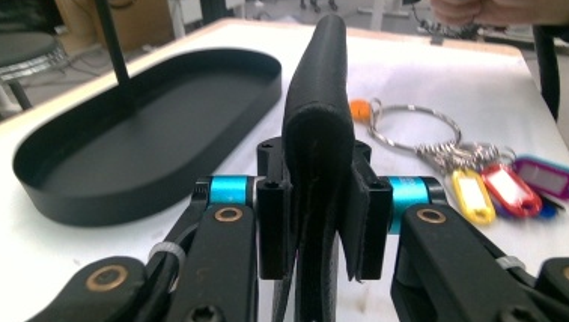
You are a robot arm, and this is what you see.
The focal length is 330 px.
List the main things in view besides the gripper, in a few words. Black slim object, black oval tray, key ring with coloured tags, part of a hand, stool
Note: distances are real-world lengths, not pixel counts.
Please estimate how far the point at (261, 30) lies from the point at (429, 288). about 24.0 in
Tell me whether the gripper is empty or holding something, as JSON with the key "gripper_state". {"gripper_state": "holding something"}
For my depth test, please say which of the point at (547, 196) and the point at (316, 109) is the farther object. the point at (547, 196)
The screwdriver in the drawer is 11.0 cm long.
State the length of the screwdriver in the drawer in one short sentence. The screwdriver in the drawer is 11.0 cm long.
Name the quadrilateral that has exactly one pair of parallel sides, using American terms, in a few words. A trapezoid
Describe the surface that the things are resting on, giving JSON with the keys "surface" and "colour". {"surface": "table", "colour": "white"}
